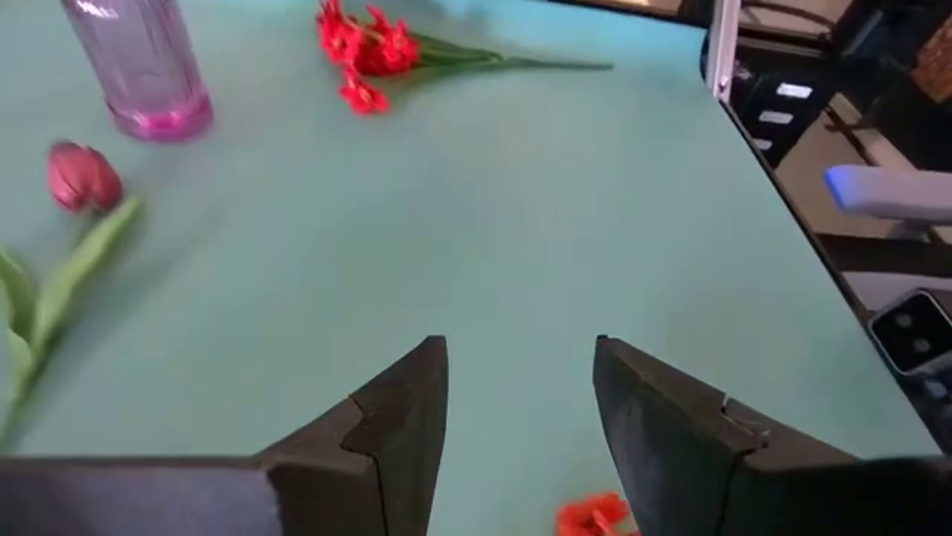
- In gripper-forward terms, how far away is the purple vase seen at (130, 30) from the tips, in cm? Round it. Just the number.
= 23
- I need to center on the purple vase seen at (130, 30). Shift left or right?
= left
